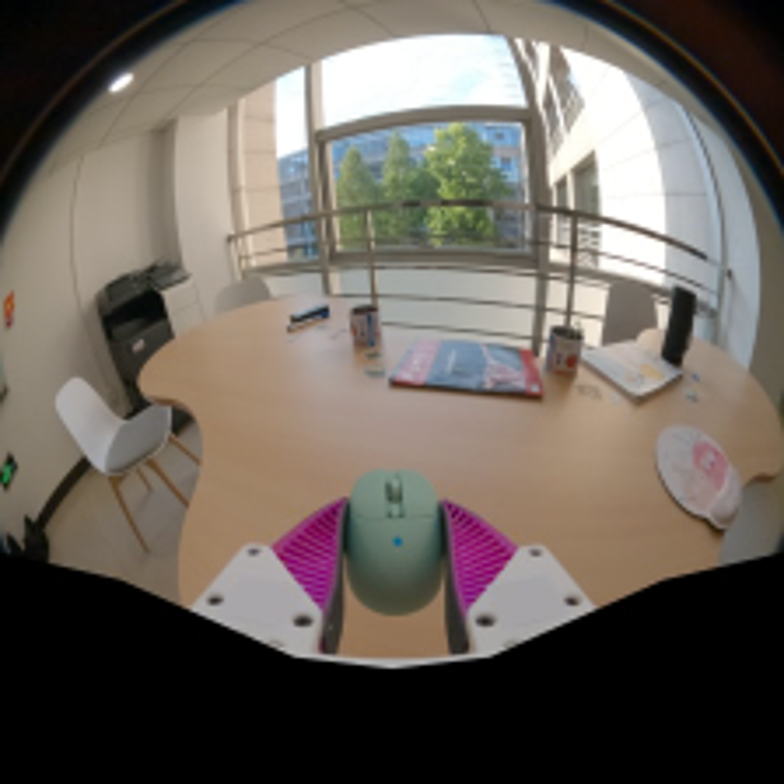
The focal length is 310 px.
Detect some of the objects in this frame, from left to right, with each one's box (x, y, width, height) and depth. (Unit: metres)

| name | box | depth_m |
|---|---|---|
| white chair | [214, 276, 56, 39] | 1.557 |
| printed mug | [350, 304, 32, 42] | 0.676 |
| red and blue book | [388, 340, 154, 59] | 0.615 |
| printed mug | [546, 326, 38, 48] | 0.495 |
| white open book | [581, 340, 101, 59] | 0.521 |
| white chair | [602, 280, 56, 66] | 1.077 |

